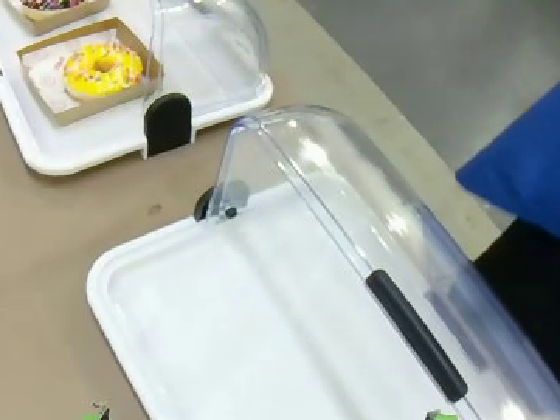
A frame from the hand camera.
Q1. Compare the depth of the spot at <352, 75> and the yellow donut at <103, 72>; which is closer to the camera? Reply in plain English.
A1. In this photo, of the spot at <352, 75> and the yellow donut at <103, 72>, the one closer to the camera is the yellow donut at <103, 72>.

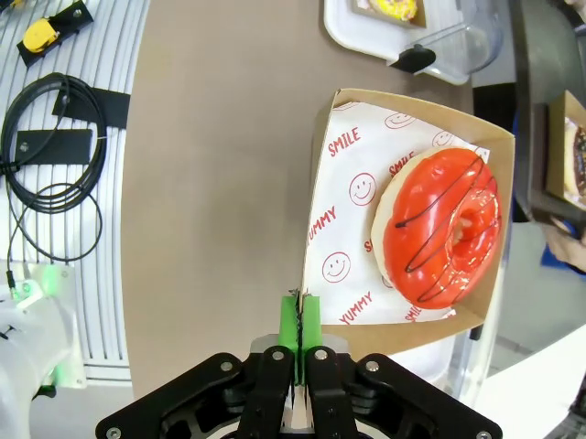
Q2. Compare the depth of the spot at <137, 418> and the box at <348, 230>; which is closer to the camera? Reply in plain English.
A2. In this photo, of the spot at <137, 418> and the box at <348, 230>, the one closer to the camera is the spot at <137, 418>.

